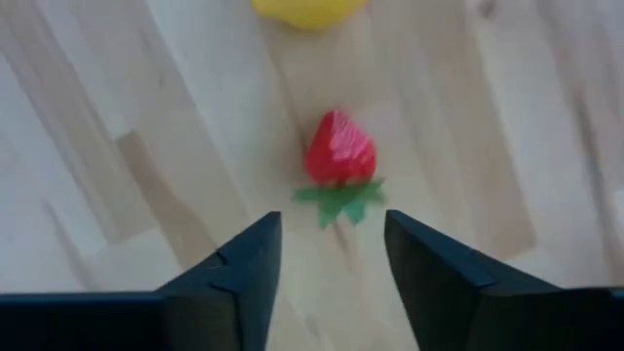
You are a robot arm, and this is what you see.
- farther from lens, pixel [561, 329] or pixel [233, 202]: Pixel [233, 202]
- pixel [139, 287] ↔ pixel [233, 202] distance: 68 millimeters
- est. distance pixel [426, 210] to pixel [561, 329]: 125 millimeters
- camera range to pixel [282, 138]: 154 millimeters
